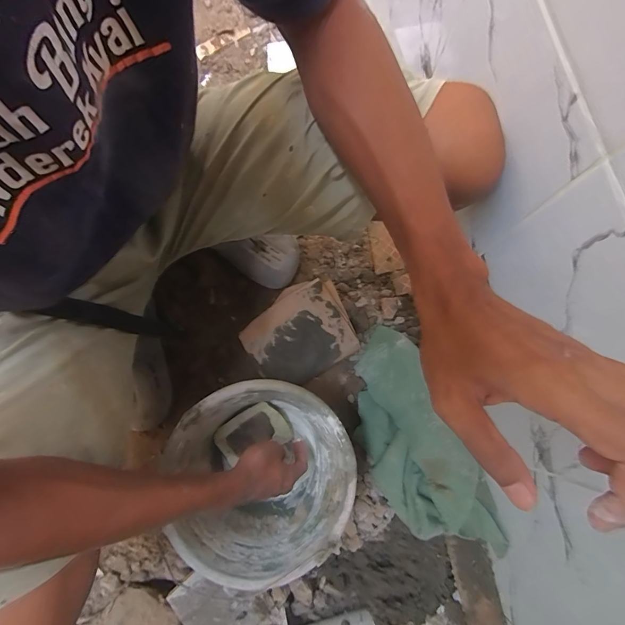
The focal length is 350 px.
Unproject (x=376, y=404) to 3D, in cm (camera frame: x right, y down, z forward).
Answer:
(10.8, 15.5, 59.8)

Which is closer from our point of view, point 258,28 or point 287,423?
point 287,423

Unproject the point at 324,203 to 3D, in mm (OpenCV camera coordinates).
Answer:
(13, -112, 362)

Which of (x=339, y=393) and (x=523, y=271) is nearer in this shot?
(x=523, y=271)

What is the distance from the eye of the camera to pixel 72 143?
0.22 meters

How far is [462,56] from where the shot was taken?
39.8cm

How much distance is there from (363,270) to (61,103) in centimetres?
53.4

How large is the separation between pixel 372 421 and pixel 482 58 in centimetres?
50.8

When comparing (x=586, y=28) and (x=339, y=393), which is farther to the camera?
(x=339, y=393)

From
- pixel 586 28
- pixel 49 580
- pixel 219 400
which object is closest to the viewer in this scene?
pixel 586 28

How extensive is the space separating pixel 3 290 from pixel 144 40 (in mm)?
207

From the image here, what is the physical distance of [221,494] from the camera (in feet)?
1.31

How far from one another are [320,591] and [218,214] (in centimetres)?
66.6

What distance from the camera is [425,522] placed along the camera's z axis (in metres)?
0.54

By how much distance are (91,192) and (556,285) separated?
390mm

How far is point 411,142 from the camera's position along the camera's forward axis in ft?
0.92

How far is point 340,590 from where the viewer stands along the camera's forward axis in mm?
642

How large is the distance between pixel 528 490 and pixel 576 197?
0.23 m

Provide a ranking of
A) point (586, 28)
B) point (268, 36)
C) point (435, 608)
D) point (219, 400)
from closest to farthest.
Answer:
point (586, 28) < point (219, 400) < point (435, 608) < point (268, 36)

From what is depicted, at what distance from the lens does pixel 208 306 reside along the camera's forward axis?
669 millimetres

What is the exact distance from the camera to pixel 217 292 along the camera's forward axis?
2.219 ft

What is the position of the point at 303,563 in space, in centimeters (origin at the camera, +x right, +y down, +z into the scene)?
(-1.2, 31.9, 45.1)

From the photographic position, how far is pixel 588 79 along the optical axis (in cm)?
25.9
